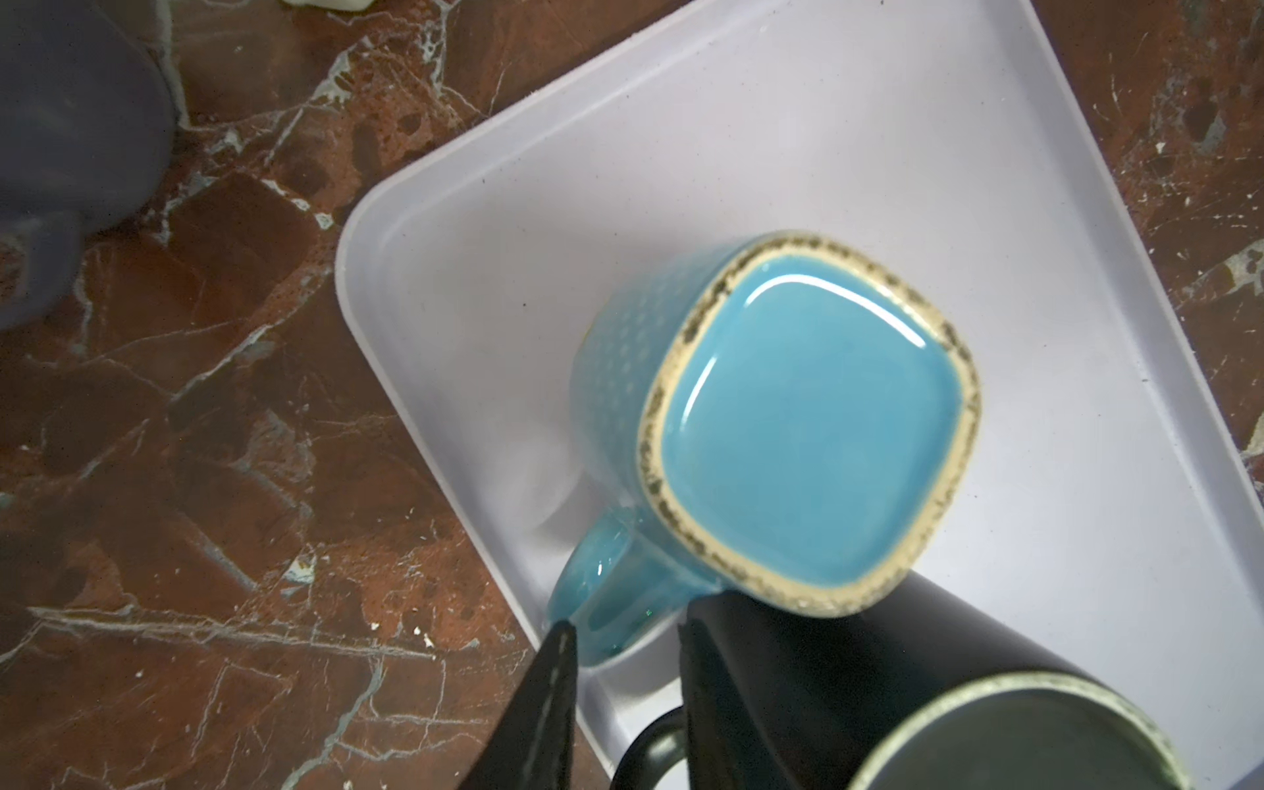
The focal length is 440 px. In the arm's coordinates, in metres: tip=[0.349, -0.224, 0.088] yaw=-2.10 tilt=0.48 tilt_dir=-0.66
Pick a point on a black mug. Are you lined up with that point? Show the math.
Black mug: pixel (902, 695)
Where the gripper would land: (611, 537)
Gap right in the picture: about 0.051 m
Gap up in the picture: about -0.002 m
Picture right, in the arm's axes = (cos(yaw), sin(yaw)) = (cos(-2.10), sin(-2.10)) = (-0.505, -0.863)
Picture up, in the arm's axes = (-sin(yaw), cos(yaw)) = (0.863, -0.505)
Move = gap right * picture right + gap up * picture up = 0.051 * (-0.505, -0.863) + (-0.002) * (0.863, -0.505) = (-0.027, -0.043) m
Goal = tip + move = (0.349, -0.224) + (-0.027, -0.043) = (0.322, -0.267) m
Length of the move = sqrt((-0.027)^2 + (-0.043)^2) = 0.051 m
Lined up (within 0.02 m)? 0.051 >= 0.02, so no
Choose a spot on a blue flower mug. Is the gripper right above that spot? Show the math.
Blue flower mug: pixel (774, 382)
Where the gripper would land: (611, 537)
Gap right in the picture: about 0.021 m
Gap up in the picture: about 0.052 m
Picture right, in the arm's axes = (cos(yaw), sin(yaw)) = (cos(-2.10), sin(-2.10)) = (-0.505, -0.863)
Picture up, in the arm's axes = (-sin(yaw), cos(yaw)) = (0.863, -0.505)
Move = gap right * picture right + gap up * picture up = 0.021 * (-0.505, -0.863) + 0.052 * (0.863, -0.505) = (0.034, -0.044) m
Goal = tip + move = (0.349, -0.224) + (0.034, -0.044) = (0.383, -0.268) m
Length of the move = sqrt(0.034^2 + (-0.044)^2) = 0.056 m
Lined up (within 0.02 m)? 0.056 >= 0.02, so no
